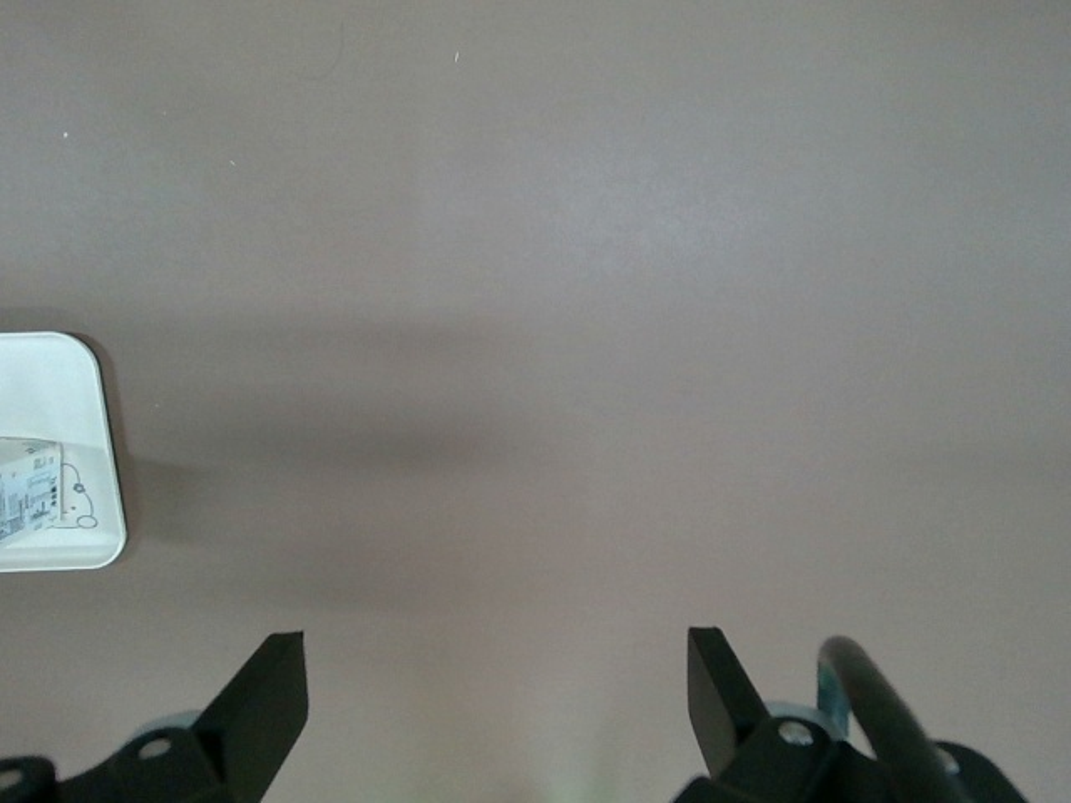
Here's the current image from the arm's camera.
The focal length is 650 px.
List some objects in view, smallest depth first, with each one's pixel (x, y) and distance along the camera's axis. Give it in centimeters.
small white box: [30, 470], 54.2 cm
white plastic tray: [51, 383], 56.4 cm

